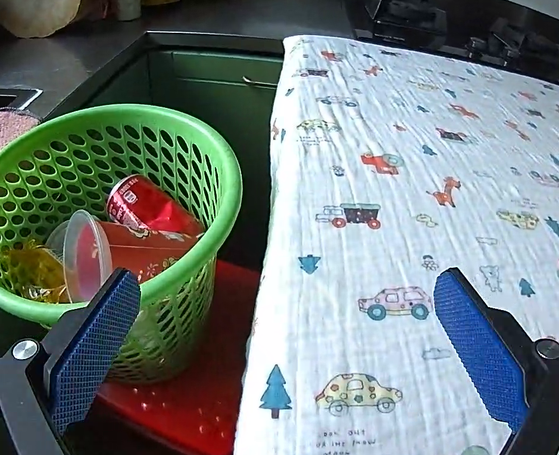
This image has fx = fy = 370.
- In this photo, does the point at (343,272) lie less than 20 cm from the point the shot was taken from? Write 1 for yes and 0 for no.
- 0
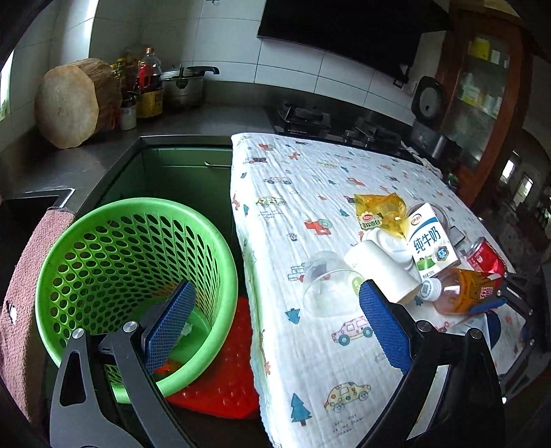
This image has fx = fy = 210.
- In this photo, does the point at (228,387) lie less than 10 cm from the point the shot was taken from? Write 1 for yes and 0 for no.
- 0
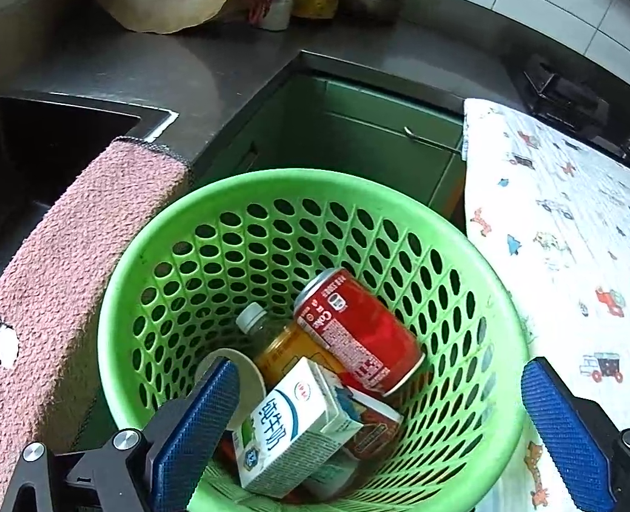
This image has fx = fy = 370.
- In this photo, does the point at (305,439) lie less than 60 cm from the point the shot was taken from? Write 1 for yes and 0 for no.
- 1
